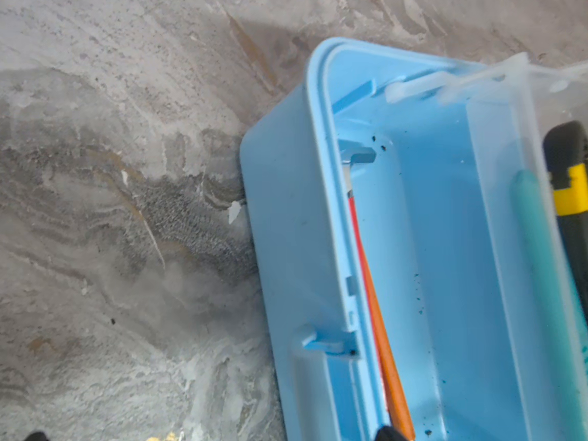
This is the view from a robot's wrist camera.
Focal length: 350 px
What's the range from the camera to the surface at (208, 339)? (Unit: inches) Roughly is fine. The camera sees the surface at (208, 339) at a depth of 7 in.
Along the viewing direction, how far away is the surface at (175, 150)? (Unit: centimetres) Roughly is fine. The camera is separated from the surface at (175, 150) by 18 cm.
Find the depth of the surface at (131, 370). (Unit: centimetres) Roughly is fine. In camera coordinates, the surface at (131, 370) has a depth of 14 cm.
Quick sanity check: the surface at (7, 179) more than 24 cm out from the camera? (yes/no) no
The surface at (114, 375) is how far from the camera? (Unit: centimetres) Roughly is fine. From the viewpoint of this photo, the surface at (114, 375) is 14 cm away.
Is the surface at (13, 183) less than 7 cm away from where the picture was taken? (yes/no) no
